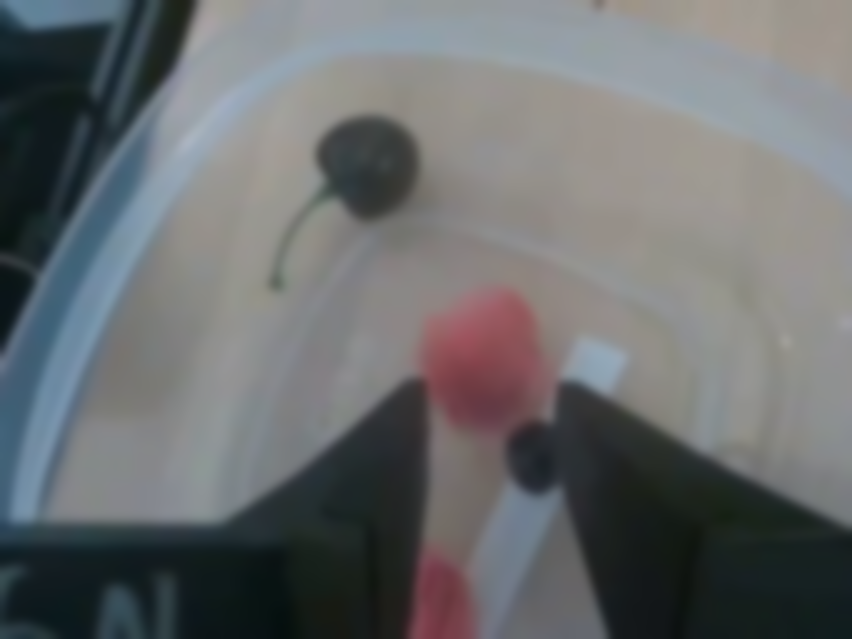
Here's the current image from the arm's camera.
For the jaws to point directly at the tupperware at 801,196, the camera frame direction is up.
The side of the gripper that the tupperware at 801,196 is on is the right.
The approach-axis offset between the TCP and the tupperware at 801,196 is 3.9 cm.
